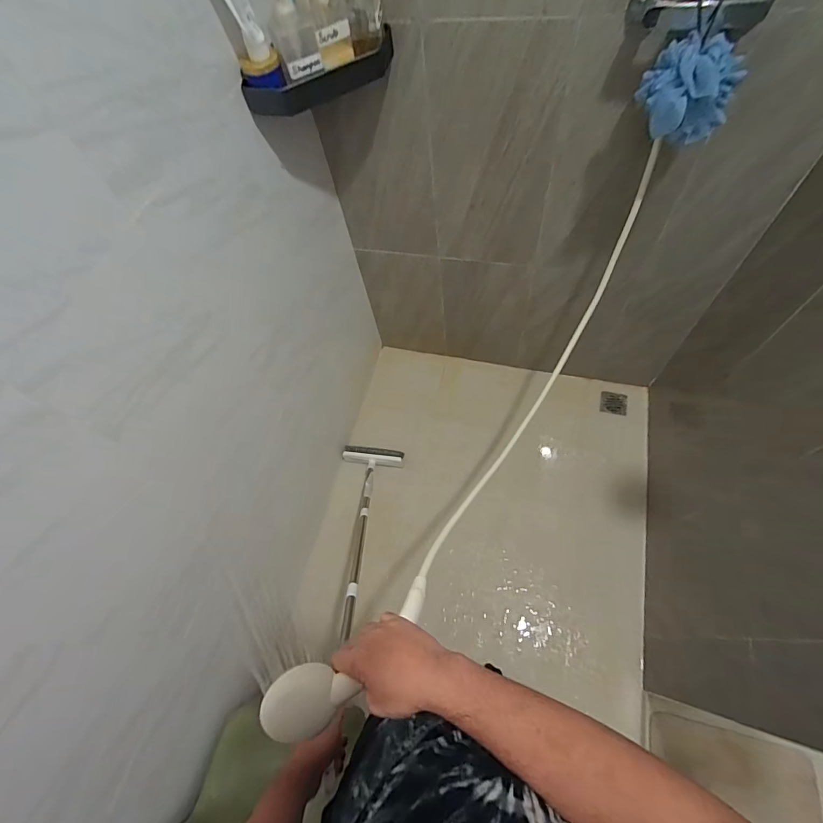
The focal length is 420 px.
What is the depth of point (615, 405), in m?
1.574
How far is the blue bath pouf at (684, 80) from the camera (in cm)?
70.8
